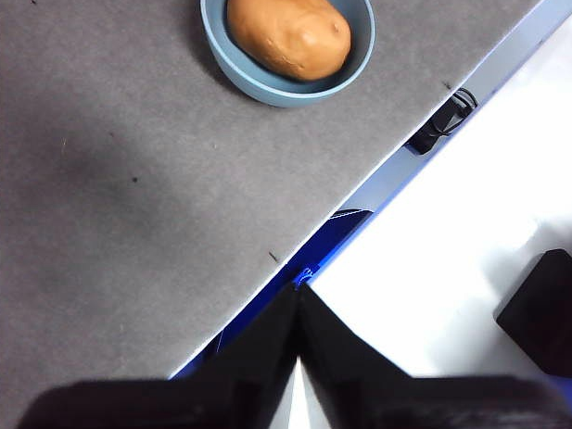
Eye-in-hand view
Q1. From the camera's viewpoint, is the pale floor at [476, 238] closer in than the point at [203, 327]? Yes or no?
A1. No.

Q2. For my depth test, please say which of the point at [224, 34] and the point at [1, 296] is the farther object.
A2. The point at [224, 34].

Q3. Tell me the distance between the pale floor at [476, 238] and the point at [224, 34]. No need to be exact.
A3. 10 inches.

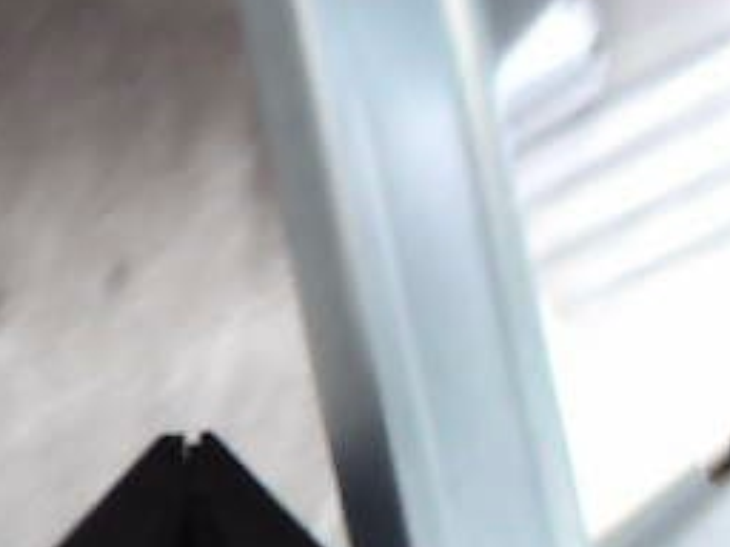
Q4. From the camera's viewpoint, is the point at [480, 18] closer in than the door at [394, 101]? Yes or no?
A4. No.

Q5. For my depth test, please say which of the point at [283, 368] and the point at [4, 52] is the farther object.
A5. The point at [283, 368].

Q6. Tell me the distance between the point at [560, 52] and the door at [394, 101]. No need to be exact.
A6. 4 inches.

